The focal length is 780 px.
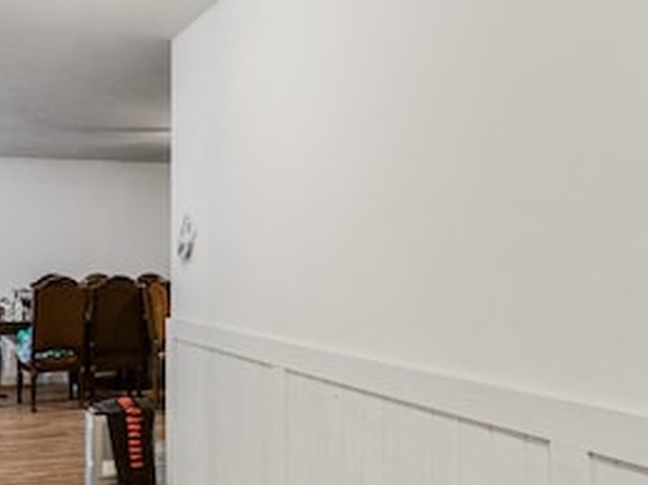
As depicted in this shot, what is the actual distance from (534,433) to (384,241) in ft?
2.14

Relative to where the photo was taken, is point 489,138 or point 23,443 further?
point 23,443

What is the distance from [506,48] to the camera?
1.78 meters

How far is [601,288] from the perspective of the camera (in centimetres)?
156

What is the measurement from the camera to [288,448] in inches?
102

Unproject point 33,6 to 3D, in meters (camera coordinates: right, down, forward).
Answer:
(-1.19, -0.98, 3.05)

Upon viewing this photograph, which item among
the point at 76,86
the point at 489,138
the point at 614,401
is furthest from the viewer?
the point at 76,86

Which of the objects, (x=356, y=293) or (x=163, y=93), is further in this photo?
(x=163, y=93)

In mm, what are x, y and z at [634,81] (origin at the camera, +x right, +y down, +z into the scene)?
(519, -280, 1508)

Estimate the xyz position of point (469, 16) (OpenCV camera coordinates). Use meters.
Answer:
(0.31, -0.51, 1.87)

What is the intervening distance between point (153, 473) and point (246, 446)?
1079 millimetres

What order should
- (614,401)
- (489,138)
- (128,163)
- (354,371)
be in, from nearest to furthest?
1. (614,401)
2. (489,138)
3. (354,371)
4. (128,163)

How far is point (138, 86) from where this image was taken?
177 inches

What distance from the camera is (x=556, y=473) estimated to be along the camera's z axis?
1.63m

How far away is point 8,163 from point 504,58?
6.46m

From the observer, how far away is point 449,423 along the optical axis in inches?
75.0

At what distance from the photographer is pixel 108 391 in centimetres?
688

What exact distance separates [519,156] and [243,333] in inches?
57.1

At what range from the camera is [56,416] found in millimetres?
5761

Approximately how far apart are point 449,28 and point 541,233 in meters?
0.56

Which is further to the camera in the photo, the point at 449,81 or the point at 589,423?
the point at 449,81

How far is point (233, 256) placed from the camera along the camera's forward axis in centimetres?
301

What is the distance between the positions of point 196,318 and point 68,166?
477 centimetres
